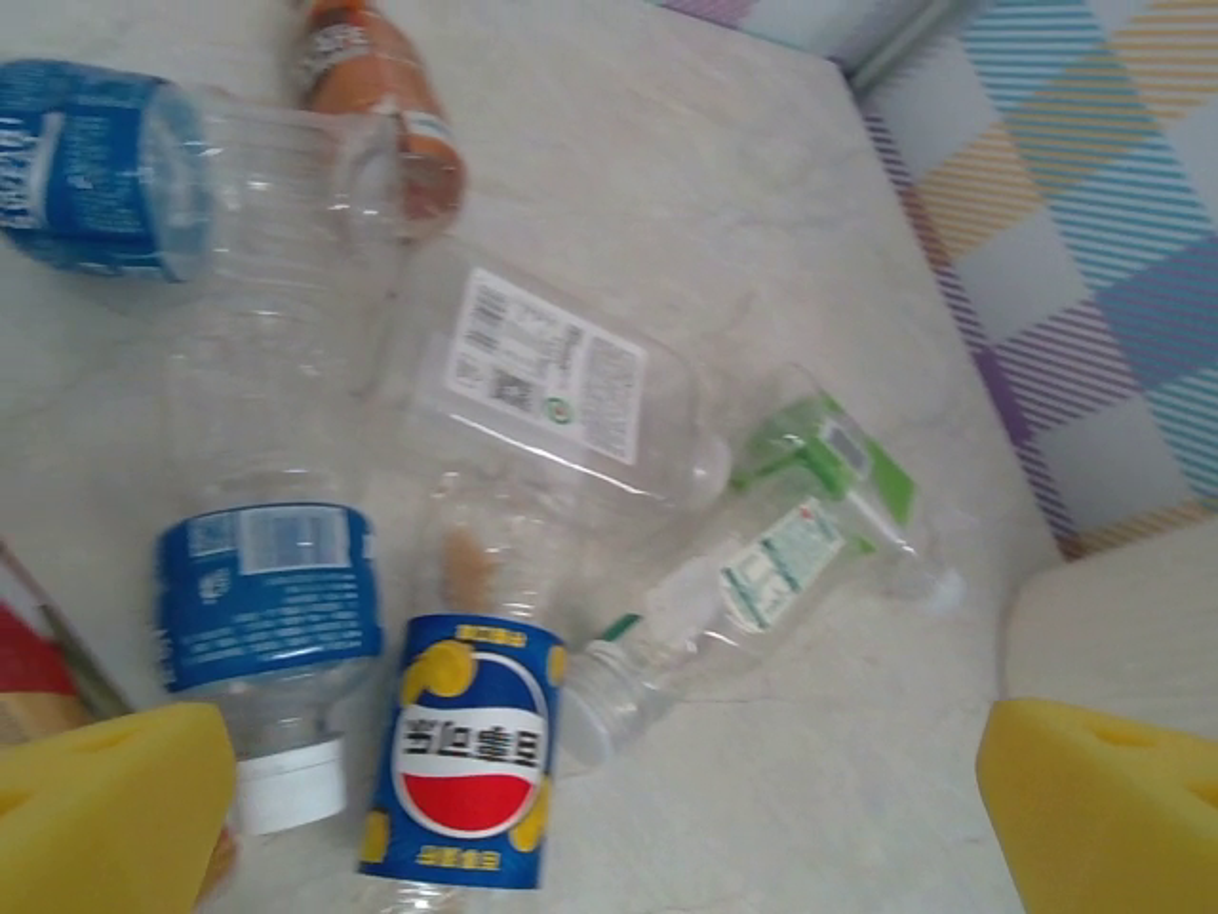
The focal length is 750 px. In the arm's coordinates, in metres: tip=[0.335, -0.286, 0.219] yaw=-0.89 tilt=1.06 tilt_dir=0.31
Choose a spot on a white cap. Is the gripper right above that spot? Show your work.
White cap: pixel (294, 789)
Where the gripper would land: (302, 805)
Offset right in the picture ≈ -0.003 m
Offset up in the picture ≈ 0.005 m
Picture right, in the arm's axes = (cos(yaw), sin(yaw)) = (cos(-0.89), sin(-0.89)) = (0.629, -0.777)
Picture up, in the arm's axes = (-sin(yaw), cos(yaw)) = (0.777, 0.629)
Move = offset right * picture right + offset up * picture up = -0.003 * (0.629, -0.777) + 0.005 * (0.777, 0.629) = (0.002, 0.005) m
Goal = tip + move = (0.335, -0.286) + (0.002, 0.005) = (0.337, -0.281) m
Length of the move = sqrt(0.002^2 + 0.005^2) = 0.005 m
Lined up (within 0.02 m)? 0.005 < 0.02, so yes
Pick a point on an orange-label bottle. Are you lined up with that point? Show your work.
Orange-label bottle: pixel (356, 65)
Where the gripper would land: (302, 805)
Offset right in the picture ≈ -0.032 m (as if seen from straight overhead; perspective puts the point's pixel right of the landing spot)
Offset up in the picture ≈ 0.270 m
Picture right, in the arm's axes = (cos(yaw), sin(yaw)) = (cos(-0.89), sin(-0.89)) = (0.629, -0.777)
Picture up, in the arm's axes = (-sin(yaw), cos(yaw)) = (0.777, 0.629)
Move = offset right * picture right + offset up * picture up = -0.032 * (0.629, -0.777) + 0.270 * (0.777, 0.629) = (0.190, 0.195) m
Goal = tip + move = (0.335, -0.286) + (0.190, 0.195) = (0.525, -0.091) m
Length of the move = sqrt(0.190^2 + 0.195^2) = 0.272 m
Lined up (within 0.02 m)? 0.272 >= 0.02, so no
